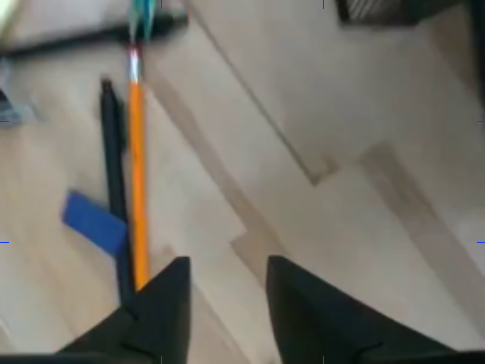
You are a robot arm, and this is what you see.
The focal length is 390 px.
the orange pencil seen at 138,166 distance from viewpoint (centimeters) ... 22.4
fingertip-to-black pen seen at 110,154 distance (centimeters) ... 14.2
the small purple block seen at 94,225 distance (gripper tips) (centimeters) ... 13.7
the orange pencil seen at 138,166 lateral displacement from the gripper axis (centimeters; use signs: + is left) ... 4.7
